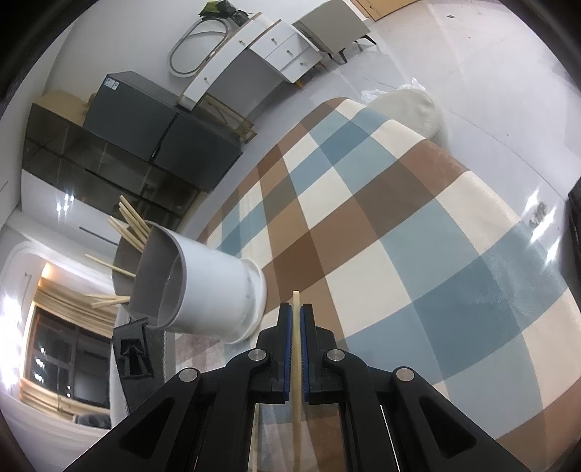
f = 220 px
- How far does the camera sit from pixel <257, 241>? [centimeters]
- 31.6 cm
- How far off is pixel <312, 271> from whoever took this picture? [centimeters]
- 22.3 cm
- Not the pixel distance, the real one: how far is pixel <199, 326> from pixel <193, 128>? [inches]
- 65.5 in
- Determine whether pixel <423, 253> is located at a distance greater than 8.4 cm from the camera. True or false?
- true
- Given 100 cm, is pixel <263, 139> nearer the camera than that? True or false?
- false
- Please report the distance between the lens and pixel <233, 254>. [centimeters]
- 35.4 cm
